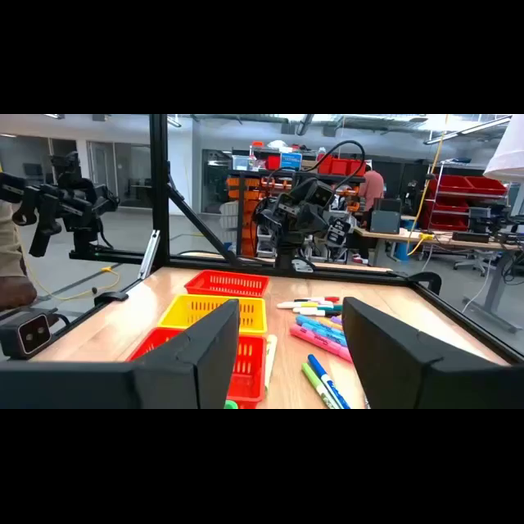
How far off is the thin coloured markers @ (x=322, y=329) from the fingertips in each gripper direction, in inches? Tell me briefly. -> The move is 3.5 inches to the right, 8.3 inches down and 11.5 inches forward.
